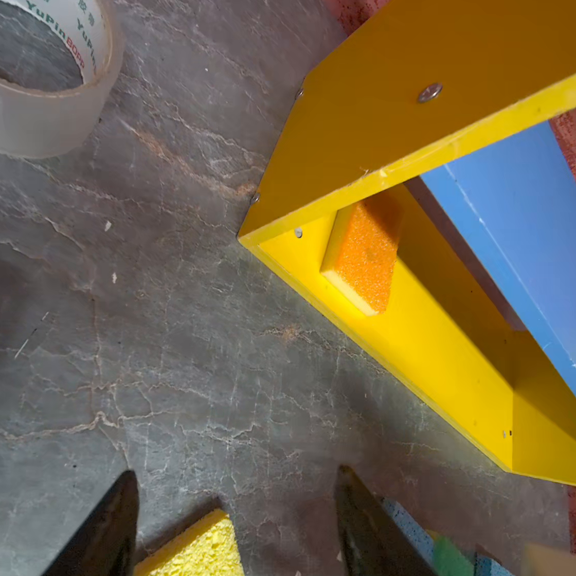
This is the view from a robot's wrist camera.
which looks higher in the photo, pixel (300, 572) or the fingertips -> the fingertips
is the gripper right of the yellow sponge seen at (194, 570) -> yes
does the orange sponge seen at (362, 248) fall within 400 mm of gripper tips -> yes
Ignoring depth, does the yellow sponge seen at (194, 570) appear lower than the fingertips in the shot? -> yes
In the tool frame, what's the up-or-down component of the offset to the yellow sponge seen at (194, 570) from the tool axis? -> down 126 mm
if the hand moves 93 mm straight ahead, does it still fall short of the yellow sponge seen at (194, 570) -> no
